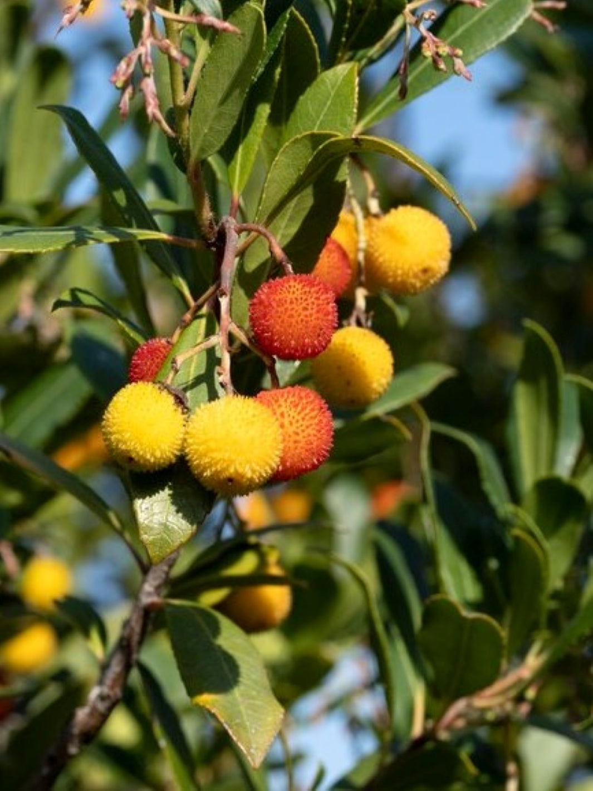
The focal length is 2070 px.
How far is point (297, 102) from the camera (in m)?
0.477
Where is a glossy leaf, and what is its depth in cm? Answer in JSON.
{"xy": [118, 189], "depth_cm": 47.9}
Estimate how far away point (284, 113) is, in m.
0.482
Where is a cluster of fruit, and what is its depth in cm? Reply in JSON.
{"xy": [293, 335], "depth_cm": 43.0}
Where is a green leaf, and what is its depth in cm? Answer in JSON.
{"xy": [346, 150], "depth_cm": 44.3}
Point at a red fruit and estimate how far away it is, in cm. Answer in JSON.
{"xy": [299, 429], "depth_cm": 42.9}
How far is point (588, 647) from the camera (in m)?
0.567
